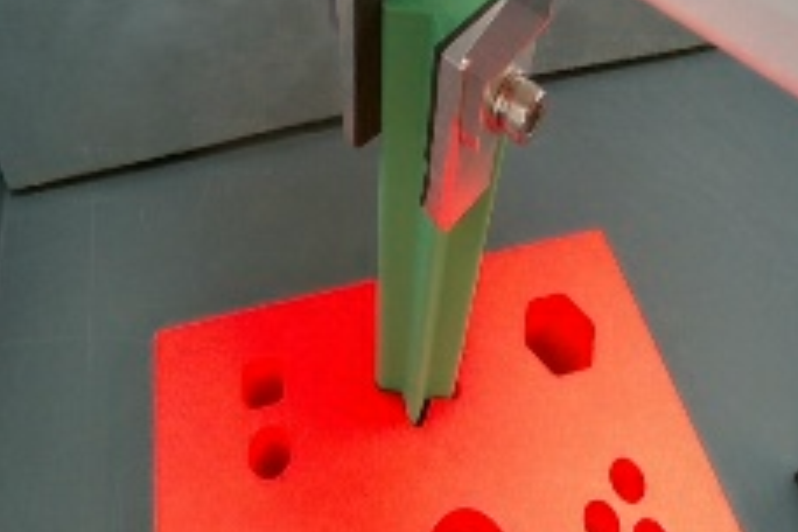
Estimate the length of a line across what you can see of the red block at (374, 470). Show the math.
True size ≈ 23.5 cm
Opposite edges: (155, 470), (712, 470)
Apparent size = 712 − 155 = 557 px
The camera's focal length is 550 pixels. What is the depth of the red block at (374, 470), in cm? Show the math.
Distance = focal length × true size / apparent size = 550 × 23.5 / 557 = 23.2 cm
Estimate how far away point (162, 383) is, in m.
0.243
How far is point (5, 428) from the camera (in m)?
0.281
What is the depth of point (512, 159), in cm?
38.5
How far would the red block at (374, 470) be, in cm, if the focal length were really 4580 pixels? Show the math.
Distance = focal length × true size / apparent size = 4580 × 23.5 / 557 = 193.2 cm
